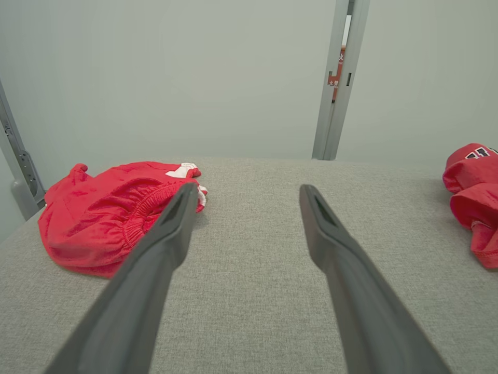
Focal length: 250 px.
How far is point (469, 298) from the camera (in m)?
0.221
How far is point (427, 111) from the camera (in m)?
0.699
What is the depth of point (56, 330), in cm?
20.1
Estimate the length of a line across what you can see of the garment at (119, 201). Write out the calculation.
True size ~ 21.3 cm
Endpoints: (49, 254), (170, 164)
Apparent size = sqrt((170 - 49)**2 + (254 - 164)**2) = 151 px
